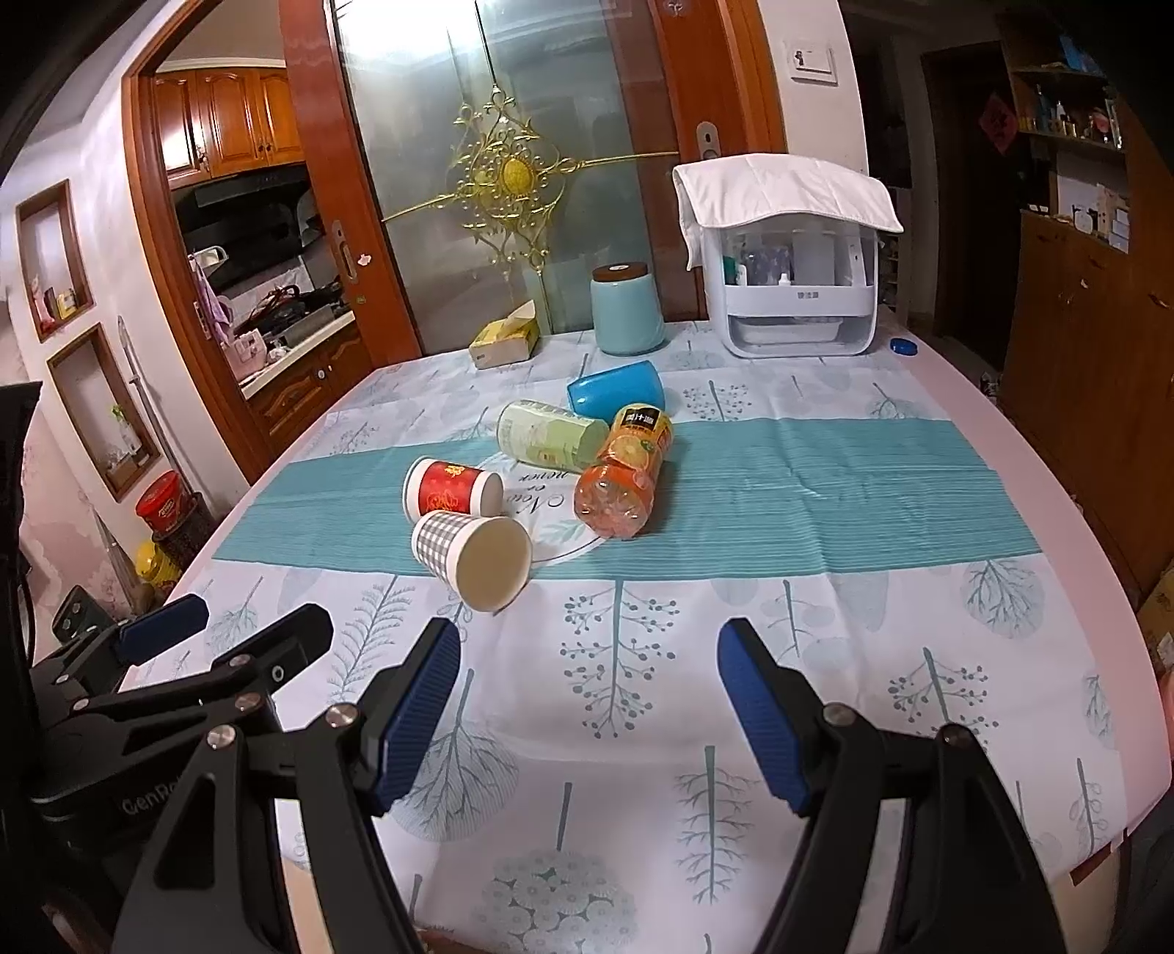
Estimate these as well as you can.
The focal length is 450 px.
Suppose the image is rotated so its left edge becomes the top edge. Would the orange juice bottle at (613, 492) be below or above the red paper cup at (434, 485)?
below
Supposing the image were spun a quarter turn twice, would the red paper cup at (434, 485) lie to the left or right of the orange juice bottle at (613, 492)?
right
